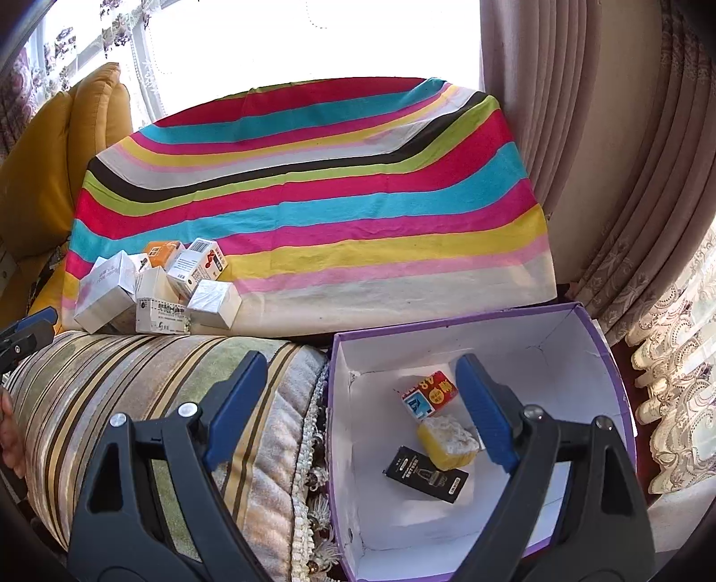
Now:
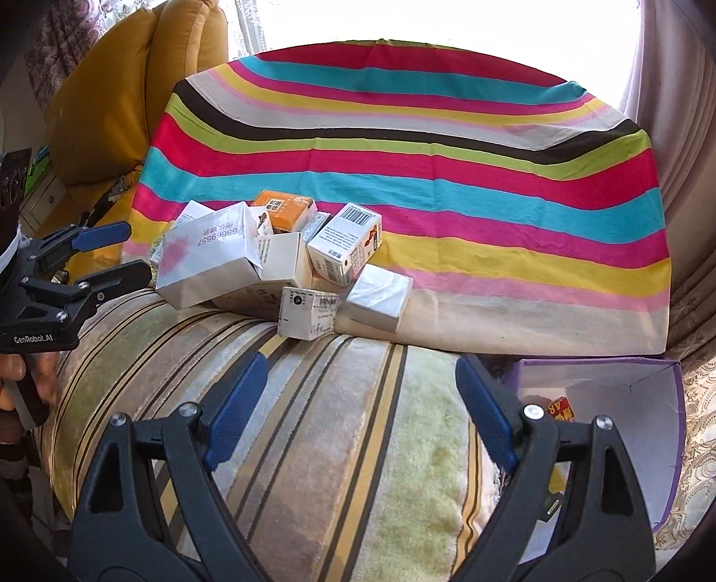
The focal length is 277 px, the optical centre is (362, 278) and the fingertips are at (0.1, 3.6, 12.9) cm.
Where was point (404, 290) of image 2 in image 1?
[223, 293]
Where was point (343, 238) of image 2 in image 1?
[187, 264]
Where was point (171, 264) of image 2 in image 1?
[82, 300]
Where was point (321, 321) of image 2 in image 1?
[164, 321]
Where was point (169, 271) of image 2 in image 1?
[81, 304]
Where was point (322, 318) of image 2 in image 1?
[164, 319]
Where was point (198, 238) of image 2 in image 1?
[96, 280]
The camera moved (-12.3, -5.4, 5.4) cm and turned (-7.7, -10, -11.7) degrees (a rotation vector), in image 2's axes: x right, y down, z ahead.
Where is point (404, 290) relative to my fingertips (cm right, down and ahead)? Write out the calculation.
Match in image 1: (223, 293)
Lens distortion: too large to triangulate
Depth ≈ 21.8 cm
Right of the camera = (x - centre x) · depth / focal length = (404 - 362) · 21.8 / 277 = 3.3 cm
Down from the camera = (y - centre y) · depth / focal length = (290 - 278) · 21.8 / 277 = 0.9 cm
From the fingertips = (right, down, depth) - fingertips = (3.3, 0.9, 21.8) - (0.1, 3.6, 12.9) = (3.2, -2.7, 8.9) cm
Would closing now pinch that exact spot? no
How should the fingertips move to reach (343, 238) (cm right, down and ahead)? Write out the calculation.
Match in image 1: (187, 264)
Lens distortion: too large to triangulate
Depth ≈ 24.1 cm
Right of the camera = (x - centre x) · depth / focal length = (343 - 362) · 24.1 / 277 = -1.7 cm
Down from the camera = (y - centre y) · depth / focal length = (238 - 278) · 24.1 / 277 = -3.5 cm
From the fingertips = (right, down, depth) - fingertips = (-1.7, -3.5, 24.1) - (0.1, 3.6, 12.9) = (-1.8, -7.1, 11.2) cm
Would closing now pinch that exact spot? no
